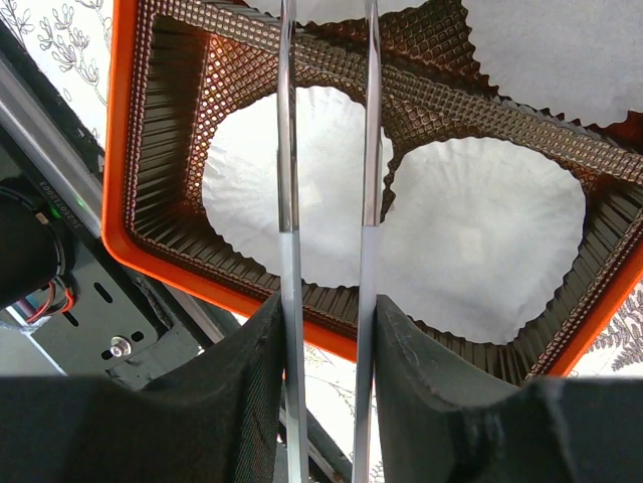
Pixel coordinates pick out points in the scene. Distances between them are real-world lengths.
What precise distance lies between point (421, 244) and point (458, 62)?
3.42 inches

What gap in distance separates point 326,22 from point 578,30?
9.1 centimetres

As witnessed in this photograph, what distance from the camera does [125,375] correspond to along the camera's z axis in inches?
12.25

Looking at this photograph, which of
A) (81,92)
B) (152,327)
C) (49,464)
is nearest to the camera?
(49,464)

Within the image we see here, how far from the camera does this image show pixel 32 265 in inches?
9.70

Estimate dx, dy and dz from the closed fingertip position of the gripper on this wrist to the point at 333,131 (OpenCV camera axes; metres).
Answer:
(0.002, -0.070, 0.048)

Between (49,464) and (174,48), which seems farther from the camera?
(174,48)

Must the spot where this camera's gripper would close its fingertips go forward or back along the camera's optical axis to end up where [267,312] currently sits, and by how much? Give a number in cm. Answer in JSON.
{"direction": "back", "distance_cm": 3.2}

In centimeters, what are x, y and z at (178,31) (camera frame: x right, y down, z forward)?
(-5.7, -8.4, 17.6)

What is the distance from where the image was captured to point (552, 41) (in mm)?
152

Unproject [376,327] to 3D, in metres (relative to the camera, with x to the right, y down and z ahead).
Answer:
(0.015, 0.023, 0.116)

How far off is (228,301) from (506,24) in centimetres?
15.4

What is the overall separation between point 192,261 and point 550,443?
18.8cm

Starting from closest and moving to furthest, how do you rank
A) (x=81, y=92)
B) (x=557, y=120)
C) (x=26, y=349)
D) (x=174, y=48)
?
1. (x=557, y=120)
2. (x=174, y=48)
3. (x=81, y=92)
4. (x=26, y=349)

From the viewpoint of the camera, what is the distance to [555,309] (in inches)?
6.96

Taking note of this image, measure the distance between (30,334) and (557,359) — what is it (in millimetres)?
342

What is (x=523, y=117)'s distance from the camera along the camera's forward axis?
14.6 centimetres

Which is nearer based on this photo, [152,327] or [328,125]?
[328,125]

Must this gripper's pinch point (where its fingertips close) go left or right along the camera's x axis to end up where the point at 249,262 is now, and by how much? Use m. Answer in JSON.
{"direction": "left", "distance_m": 0.037}

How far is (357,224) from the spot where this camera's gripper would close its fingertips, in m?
0.078

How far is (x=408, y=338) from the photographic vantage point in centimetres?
9.7

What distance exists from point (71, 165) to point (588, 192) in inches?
10.66

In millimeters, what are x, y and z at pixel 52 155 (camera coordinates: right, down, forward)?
(-156, -50, 255)

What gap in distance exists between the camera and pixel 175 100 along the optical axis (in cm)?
19.4

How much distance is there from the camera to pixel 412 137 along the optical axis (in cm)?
18.7

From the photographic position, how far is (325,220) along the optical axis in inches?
8.67

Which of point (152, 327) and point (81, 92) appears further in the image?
point (152, 327)
